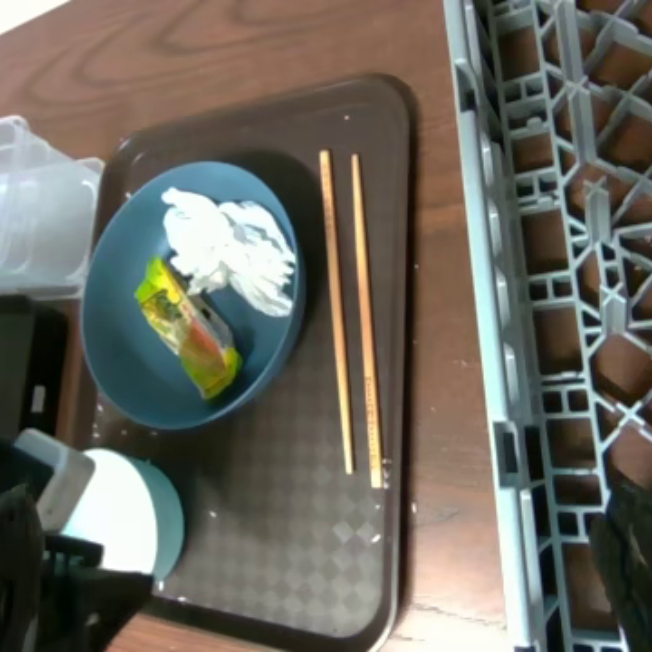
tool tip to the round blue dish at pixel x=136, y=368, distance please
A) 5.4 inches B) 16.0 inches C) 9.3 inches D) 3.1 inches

B

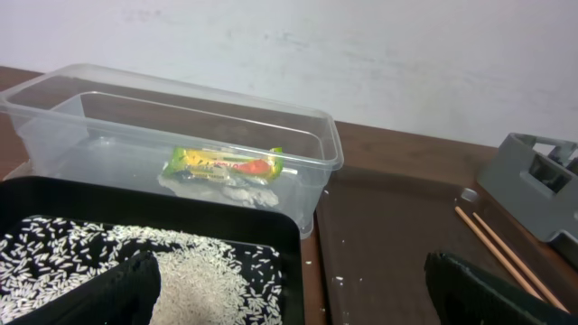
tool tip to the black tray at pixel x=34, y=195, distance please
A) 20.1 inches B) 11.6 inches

B

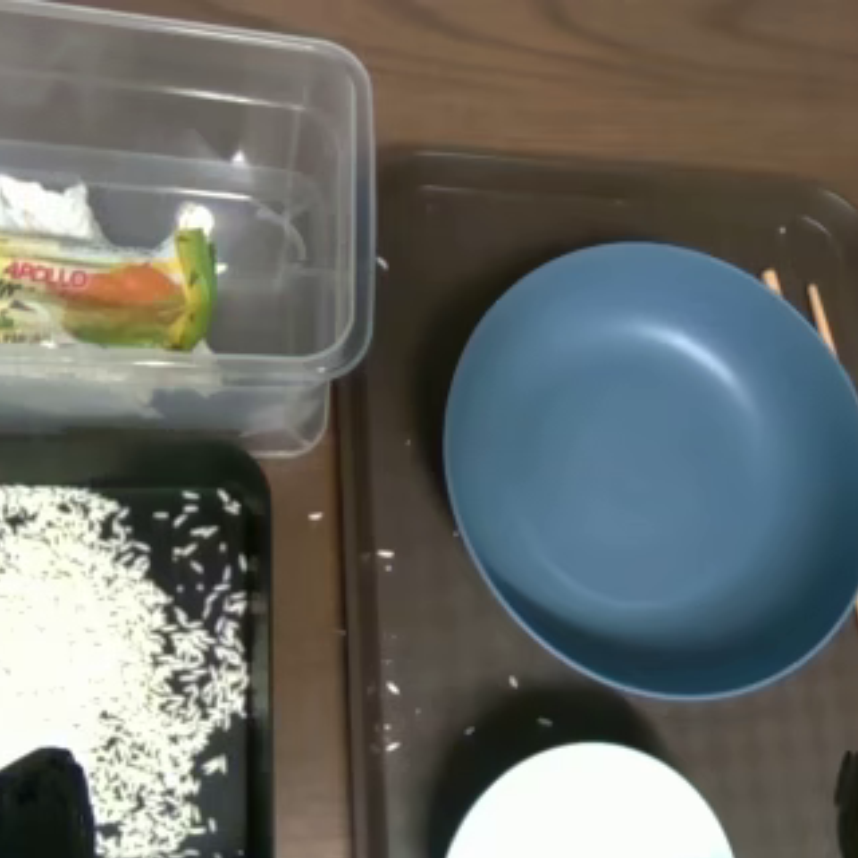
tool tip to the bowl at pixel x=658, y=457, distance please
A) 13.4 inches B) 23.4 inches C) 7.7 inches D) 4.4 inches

A

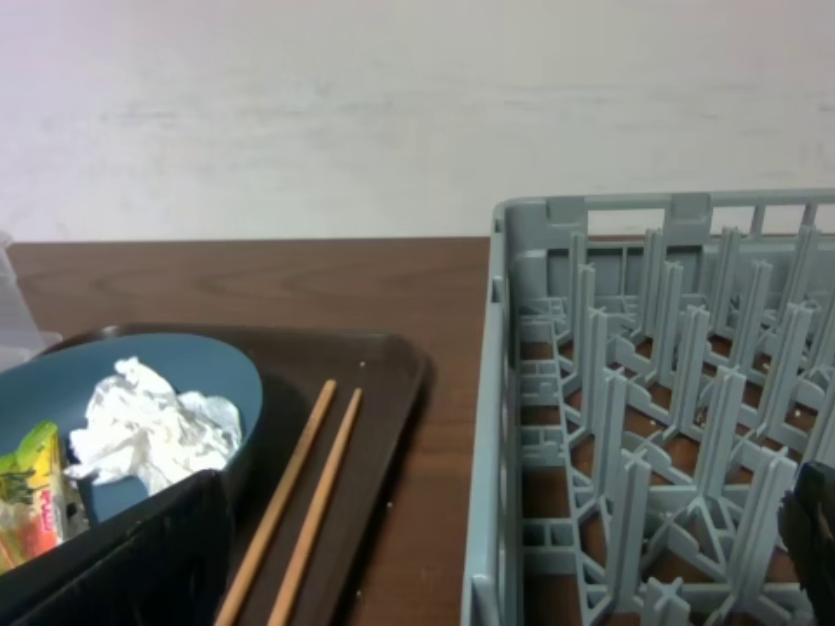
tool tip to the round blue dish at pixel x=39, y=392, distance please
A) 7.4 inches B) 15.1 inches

B

